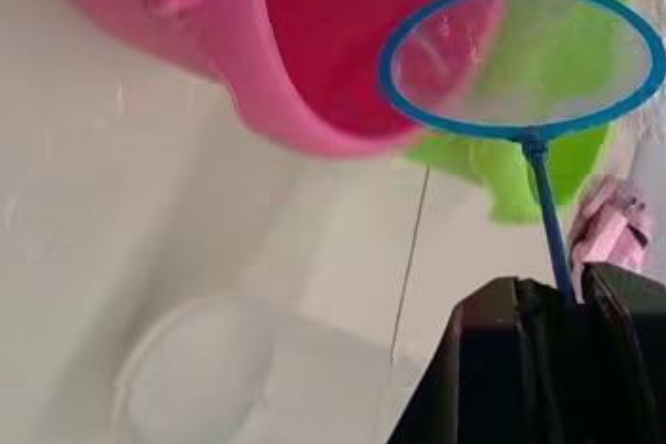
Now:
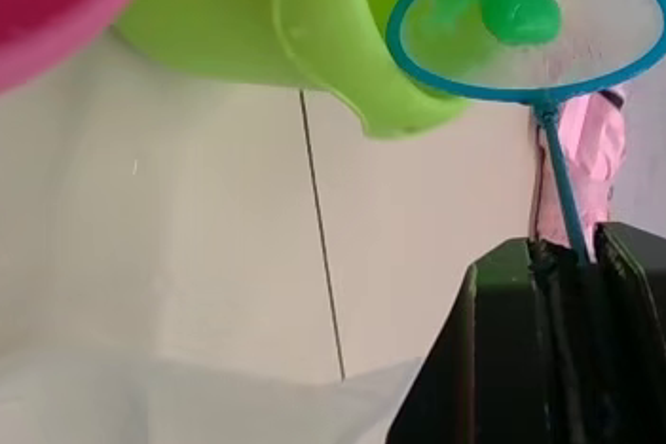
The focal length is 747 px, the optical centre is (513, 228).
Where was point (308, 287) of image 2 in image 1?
[381, 307]
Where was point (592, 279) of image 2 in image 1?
on the gripper
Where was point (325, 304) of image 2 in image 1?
[386, 324]
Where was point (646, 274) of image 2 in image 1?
on the gripper
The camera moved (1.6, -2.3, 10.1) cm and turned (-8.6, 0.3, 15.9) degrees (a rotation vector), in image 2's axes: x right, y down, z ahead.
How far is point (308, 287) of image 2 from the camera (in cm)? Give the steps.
In image 1: (381, 307)
Lens distortion: small
With the camera's turn undone = (381, 307) rotated by (8.6, -0.3, -15.9) degrees = (389, 229)
Shift in x = 389 - 308 = 81 px
Pixels from centre = 389 - 513 = -124 px
Depth = (focal length * move right - pixels from centre * move ahead) / shift = (747 * 1.6 - (-124) * 10.1) / 81 = (1195.2 - (-1252.4)) / 81 = 2447.6 / 81 = 30.2 cm
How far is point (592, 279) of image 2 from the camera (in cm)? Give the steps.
In image 1: it moves with the camera, so can't triangulate
Depth by eye ~ 7.9 cm
